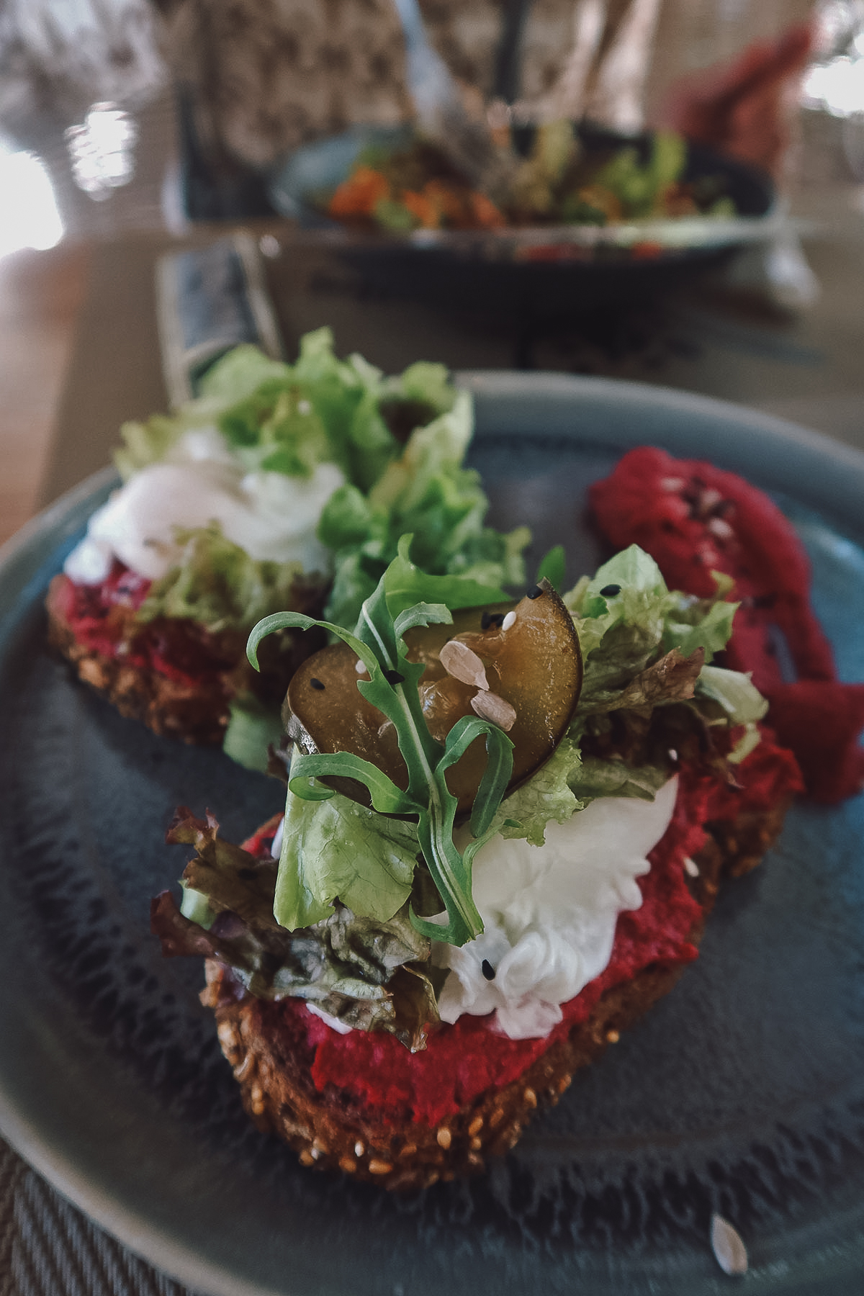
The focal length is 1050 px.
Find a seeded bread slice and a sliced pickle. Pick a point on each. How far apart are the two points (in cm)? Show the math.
Seeded bread slice: at (492, 1111), depth ≈ 18.2 cm
Sliced pickle: at (444, 698), depth ≈ 17.6 cm
Gap across the image ≈ 7.2 cm
Depth gap = 18.2 - 17.6 = 0.6 cm
Distance = √(gap across the image² + depth gap²) = √(7.2² + 0.6²) = 7.2 cm
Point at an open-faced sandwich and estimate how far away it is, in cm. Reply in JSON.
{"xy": [474, 861], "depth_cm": 18.2}
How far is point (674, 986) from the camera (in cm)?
20.7
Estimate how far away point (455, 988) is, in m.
0.18
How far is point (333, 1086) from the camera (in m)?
0.18
